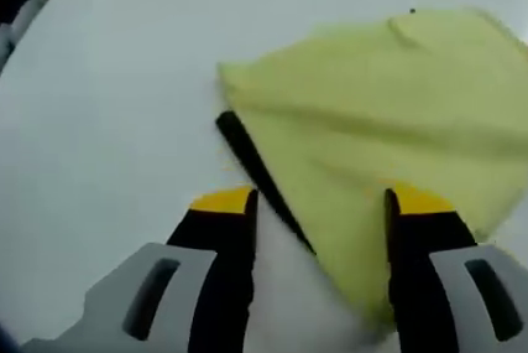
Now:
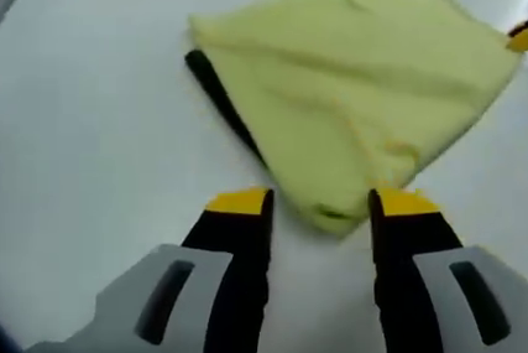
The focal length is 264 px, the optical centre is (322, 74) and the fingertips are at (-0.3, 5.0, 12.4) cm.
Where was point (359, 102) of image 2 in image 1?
[417, 174]
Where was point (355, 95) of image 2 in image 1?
[413, 166]
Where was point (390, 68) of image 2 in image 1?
[449, 127]
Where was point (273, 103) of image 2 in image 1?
[322, 185]
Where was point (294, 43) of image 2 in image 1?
[342, 103]
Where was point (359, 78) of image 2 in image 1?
[416, 143]
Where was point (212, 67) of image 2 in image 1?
[247, 135]
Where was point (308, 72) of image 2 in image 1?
[361, 143]
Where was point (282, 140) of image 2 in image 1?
[334, 230]
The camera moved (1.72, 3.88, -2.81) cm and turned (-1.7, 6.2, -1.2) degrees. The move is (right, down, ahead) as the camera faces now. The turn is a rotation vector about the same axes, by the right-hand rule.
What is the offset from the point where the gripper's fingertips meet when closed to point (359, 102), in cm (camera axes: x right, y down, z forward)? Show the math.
In image 1: (417, 174)
Lens distortion: too large to triangulate
Estimated depth ≈ 17.9 cm
Right of the camera = (x − centre x) × depth / focal length = (359 − 322) × 17.9 / 264 = 2.5 cm
Down from the camera = (y − centre y) × depth / focal length = (102 − 74) × 17.9 / 264 = 1.9 cm
From the fingertips = (right, down, depth) − fingertips = (2.5, 1.9, 17.9) − (-0.3, 5.0, 12.4) = (2.8, -3.1, 5.5) cm
Between the fingers? no
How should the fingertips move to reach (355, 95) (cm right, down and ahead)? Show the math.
In image 1: (413, 166)
Lens distortion: too large to triangulate
Estimated depth ≈ 18.3 cm
Right of the camera = (x − centre x) × depth / focal length = (355 − 322) × 18.3 / 264 = 2.3 cm
Down from the camera = (y − centre y) × depth / focal length = (95 − 74) × 18.3 / 264 = 1.5 cm
From the fingertips = (right, down, depth) − fingertips = (2.3, 1.5, 18.3) − (-0.3, 5.0, 12.4) = (2.6, -3.5, 5.9) cm
Between the fingers? no
